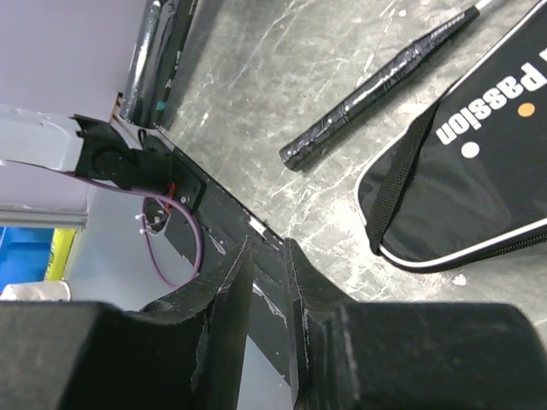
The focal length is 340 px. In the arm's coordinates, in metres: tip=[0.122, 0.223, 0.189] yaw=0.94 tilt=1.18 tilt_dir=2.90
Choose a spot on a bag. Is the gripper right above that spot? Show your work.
Bag: at (453, 196)
Spot straight below the gripper: (397, 249)
Error right in the picture ≈ 0.039 m
Error up in the picture ≈ 0.036 m
Picture right, in the arm's axes = (cos(yaw), sin(yaw)) = (cos(0.94), sin(0.94)) = (0.590, 0.808)
Picture up, in the arm's axes = (-sin(yaw), cos(yaw)) = (-0.808, 0.590)
Move = error right * picture right + error up * picture up = 0.039 * (0.590, 0.808) + 0.036 * (-0.808, 0.590) = (-0.006, 0.053) m
Goal = tip + move = (0.122, 0.223) + (-0.006, 0.053) = (0.116, 0.276) m
Length of the move = sqrt((-0.006)^2 + 0.053^2) = 0.053 m
Lined up (within 0.02 m)? 0.053 >= 0.02, so no
